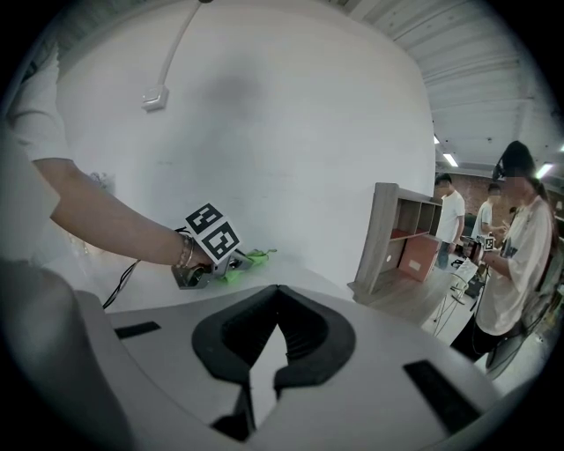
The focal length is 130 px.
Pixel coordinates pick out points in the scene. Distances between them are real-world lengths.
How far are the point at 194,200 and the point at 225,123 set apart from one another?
29.3 cm

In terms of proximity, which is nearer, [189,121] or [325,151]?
[189,121]

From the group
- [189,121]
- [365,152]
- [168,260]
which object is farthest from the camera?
[365,152]

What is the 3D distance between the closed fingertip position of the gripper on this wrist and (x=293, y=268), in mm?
278

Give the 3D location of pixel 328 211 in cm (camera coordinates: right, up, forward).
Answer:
(20.8, 4.8, 56.7)

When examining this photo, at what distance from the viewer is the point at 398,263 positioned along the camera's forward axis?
33.12 inches

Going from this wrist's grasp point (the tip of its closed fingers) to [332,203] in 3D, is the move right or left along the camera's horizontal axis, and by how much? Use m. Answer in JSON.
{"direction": "right", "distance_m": 0.235}

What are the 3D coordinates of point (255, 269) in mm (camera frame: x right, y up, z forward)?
(-71, -129, 349)

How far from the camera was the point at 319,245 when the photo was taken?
60.0 cm

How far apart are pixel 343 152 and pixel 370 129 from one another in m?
0.24

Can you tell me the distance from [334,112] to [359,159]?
0.24 m

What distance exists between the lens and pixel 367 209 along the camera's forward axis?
24.48 inches

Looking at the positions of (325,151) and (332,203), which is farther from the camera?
(332,203)

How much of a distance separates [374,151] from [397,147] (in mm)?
230

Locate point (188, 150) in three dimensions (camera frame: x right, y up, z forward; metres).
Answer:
(-0.323, 0.253, 0.375)

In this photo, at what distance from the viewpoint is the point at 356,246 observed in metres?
0.67

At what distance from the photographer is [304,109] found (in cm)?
42.9

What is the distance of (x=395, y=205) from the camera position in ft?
1.63

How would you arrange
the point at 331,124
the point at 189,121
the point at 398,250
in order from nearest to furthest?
the point at 189,121
the point at 331,124
the point at 398,250

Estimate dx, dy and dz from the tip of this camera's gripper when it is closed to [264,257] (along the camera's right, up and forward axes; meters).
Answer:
(-0.039, -0.046, 0.262)

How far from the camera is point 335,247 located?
628 millimetres

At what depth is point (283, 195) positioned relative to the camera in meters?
0.50

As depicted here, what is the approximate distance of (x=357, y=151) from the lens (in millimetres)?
527

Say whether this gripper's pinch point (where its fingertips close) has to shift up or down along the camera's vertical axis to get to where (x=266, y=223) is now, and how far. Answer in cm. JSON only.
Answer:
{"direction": "up", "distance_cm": 5.1}

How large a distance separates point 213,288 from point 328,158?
1.948 feet

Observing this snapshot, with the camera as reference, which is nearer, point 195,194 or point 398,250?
point 195,194

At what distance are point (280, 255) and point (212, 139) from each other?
20.37 inches
